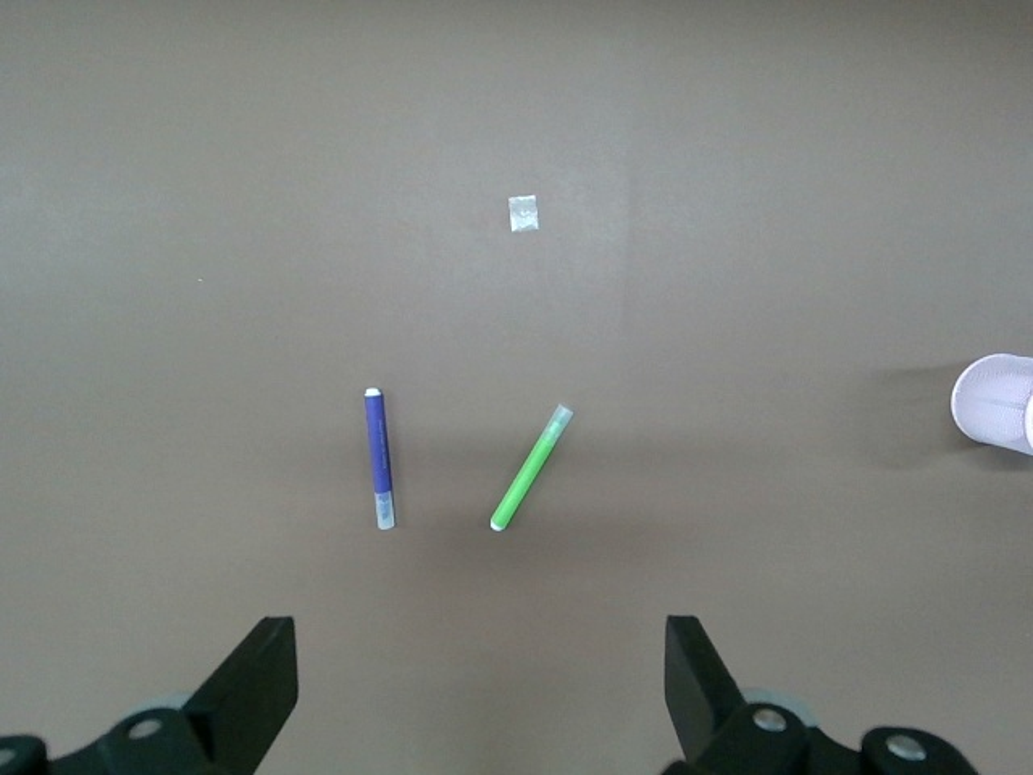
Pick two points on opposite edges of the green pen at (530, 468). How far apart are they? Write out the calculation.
True size ~ 13.5 cm
Endpoints: (494, 530), (568, 406)
Apparent size = sqrt((568 - 494)**2 + (530 - 406)**2) = 144 px
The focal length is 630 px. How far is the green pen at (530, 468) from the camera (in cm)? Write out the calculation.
Depth = focal length * true size / apparent size = 630 * 13.5 / 144 = 59.1 cm
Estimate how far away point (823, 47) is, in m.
0.518
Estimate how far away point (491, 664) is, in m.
0.614
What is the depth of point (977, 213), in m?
0.531
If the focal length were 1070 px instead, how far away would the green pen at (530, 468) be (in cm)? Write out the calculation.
Depth = focal length * true size / apparent size = 1070 * 13.5 / 144 = 100.3 cm
